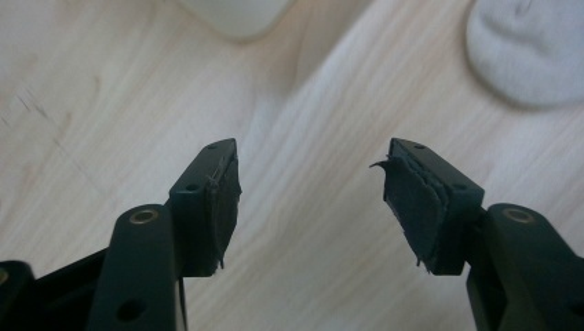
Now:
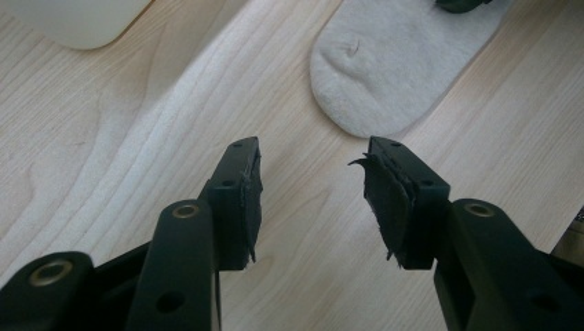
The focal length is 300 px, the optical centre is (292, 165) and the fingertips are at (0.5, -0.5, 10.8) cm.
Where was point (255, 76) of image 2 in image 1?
[404, 50]
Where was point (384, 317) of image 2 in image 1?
out of view
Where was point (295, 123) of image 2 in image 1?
[448, 95]
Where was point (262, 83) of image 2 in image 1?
[412, 56]
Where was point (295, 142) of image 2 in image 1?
[449, 114]
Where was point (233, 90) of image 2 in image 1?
[382, 65]
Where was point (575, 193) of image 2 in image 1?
out of view
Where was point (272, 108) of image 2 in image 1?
[423, 81]
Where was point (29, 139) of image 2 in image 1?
[200, 121]
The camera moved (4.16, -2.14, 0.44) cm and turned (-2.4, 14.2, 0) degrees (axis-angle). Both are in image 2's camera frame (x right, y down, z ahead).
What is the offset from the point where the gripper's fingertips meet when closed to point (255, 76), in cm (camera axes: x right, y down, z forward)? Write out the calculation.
Match in image 1: (404, 50)
Lens distortion: small
Corrected for the turn = (404, 50) rotated by (2.4, -14.2, 0) degrees = (326, 43)
Shift in x = 326 - 255 = 71 px
Pixels from centre = 326 - 292 = 34 px
Depth = (focal length * move right - pixels from centre * move ahead) / shift = (300 * 4.16 - 34 * 0.44) / 71 = (1248 - 14.96) / 71 = 1233.04 / 71 = 17.4 cm
Right of the camera = (x - centre x) * depth / focal length = (255 - 292) * 17.4 / 300 = -2.1 cm
Down from the camera = (y - centre y) * depth / focal length = (76 - 165) * 17.4 / 300 = -5.2 cm
Offset = (right, down, depth) - fingertips = (-2.1, -5.2, 17.4) - (0.5, -0.5, 10.8) = (-2.6, -4.7, 6.6) cm
Between the fingers? no
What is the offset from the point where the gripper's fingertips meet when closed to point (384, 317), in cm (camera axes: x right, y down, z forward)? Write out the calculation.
Match in image 1: out of view, so can't triangulate
Estimated depth ~ 16.6 cm
Right of the camera = (x - centre x) * depth / focal length = (384 - 292) * 16.6 / 300 = 5.1 cm
Down from the camera = (y - centre y) * depth / focal length = (317 - 165) * 16.6 / 300 = 8.4 cm
Offset = (right, down, depth) - fingertips = (5.1, 8.4, 16.6) - (0.5, -0.5, 10.8) = (4.6, 8.9, 5.8) cm
Between the fingers? no
